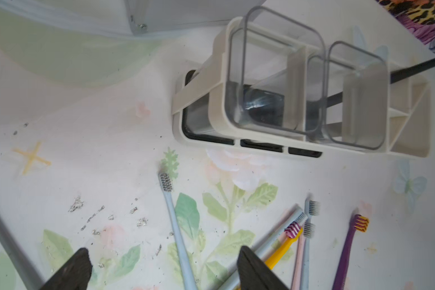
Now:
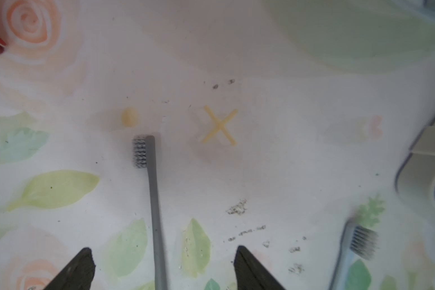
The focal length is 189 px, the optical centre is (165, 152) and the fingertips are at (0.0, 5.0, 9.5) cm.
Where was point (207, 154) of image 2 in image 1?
[32, 180]
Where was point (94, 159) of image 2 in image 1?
out of view
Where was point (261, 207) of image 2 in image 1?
[93, 194]
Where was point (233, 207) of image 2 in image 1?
[73, 206]
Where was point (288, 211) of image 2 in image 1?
[115, 188]
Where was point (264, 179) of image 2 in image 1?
[85, 175]
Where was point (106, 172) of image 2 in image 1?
out of view
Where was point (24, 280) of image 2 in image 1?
out of view
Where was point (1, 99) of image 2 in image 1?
out of view
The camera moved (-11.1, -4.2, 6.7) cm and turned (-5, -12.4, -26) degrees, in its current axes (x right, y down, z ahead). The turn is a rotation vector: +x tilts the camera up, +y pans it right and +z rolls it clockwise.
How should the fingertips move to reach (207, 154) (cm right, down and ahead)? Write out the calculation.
Same point in image 1: (32, 180)
Lens distortion: small
Without the rotation = (32, 180) rotated by (5, 12.4, 26) degrees = (89, 116)
Shift in x = 89 - 207 = -118 px
Pixels from centre = 89 - 165 = -76 px
Depth = (focal length * move right - pixels from centre * move ahead) / shift = (189 * (-11.1) - (-76) * 6.7) / (-118) = (-2097.9 - (-509.2)) / (-118) = -1588.7 / (-118) = 13.5 cm
Right of the camera = (x - centre x) * depth / focal length = (207 - 165) * 13.5 / 189 = 3.0 cm
Down from the camera = (y - centre y) * depth / focal length = (154 - 152) * 13.5 / 189 = 0.1 cm
Offset = (right, down, depth) - fingertips = (3.0, 0.1, 13.5) - (0.0, 5.0, 9.5) = (3.0, -4.9, 4.0) cm
Is that point where the fingertips would close? no
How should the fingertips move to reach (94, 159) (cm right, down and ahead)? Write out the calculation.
Same point in image 1: out of view, so can't triangulate
Depth by eye ≈ 13.1 cm
Right of the camera = (x - centre x) * depth / focal length = (94 - 165) * 13.1 / 189 = -4.9 cm
Down from the camera = (y - centre y) * depth / focal length = (159 - 152) * 13.1 / 189 = 0.5 cm
Offset = (right, down, depth) - fingertips = (-4.9, 0.5, 13.1) - (0.0, 5.0, 9.5) = (-4.9, -4.5, 3.6) cm
Is that point where the fingertips would close? no
